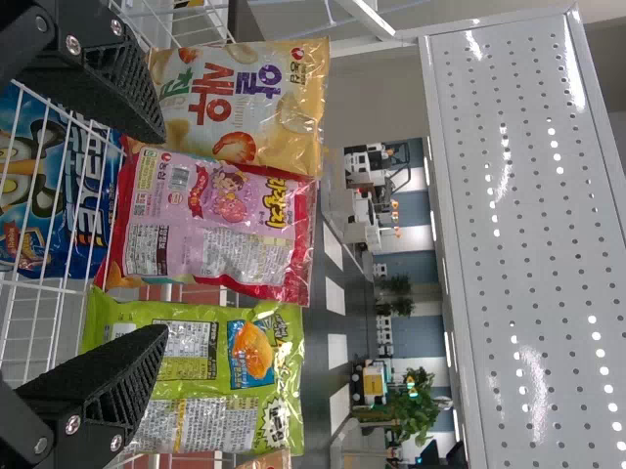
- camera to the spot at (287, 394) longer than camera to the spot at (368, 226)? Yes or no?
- No
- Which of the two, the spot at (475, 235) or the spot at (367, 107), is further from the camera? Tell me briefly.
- The spot at (367, 107) is farther.
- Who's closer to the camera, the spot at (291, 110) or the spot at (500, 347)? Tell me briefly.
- I'd say the spot at (500, 347).
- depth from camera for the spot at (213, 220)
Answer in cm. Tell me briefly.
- About 42.2 cm from the camera.
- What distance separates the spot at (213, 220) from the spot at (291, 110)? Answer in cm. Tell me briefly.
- Best guess: 16.3 cm.
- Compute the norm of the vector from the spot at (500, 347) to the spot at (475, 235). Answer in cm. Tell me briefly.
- I'd say 11.8 cm.
